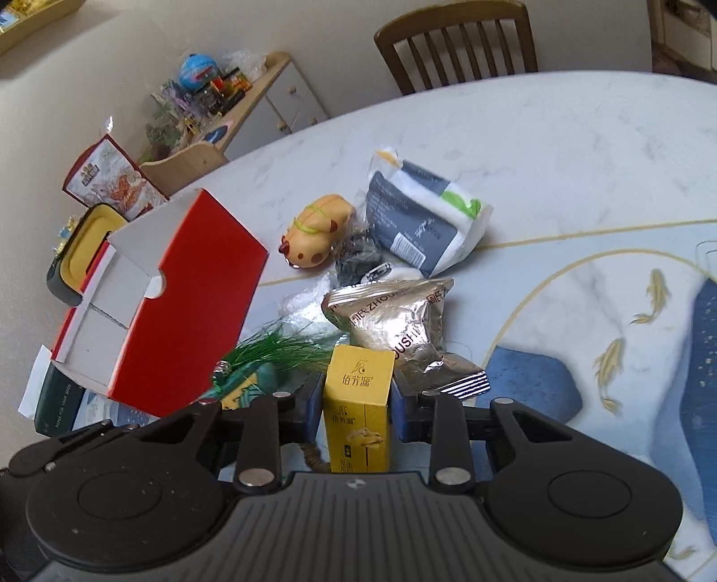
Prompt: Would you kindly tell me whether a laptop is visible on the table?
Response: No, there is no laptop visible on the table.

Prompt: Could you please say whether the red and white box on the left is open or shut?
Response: It is open.

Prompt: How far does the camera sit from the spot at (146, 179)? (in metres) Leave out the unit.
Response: 0.535

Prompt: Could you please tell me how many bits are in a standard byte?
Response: Eight bits

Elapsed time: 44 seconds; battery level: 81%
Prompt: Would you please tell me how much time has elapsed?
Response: 44 seconds

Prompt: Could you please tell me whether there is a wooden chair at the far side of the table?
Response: Yes, there is a wooden chair at the far side of the table.

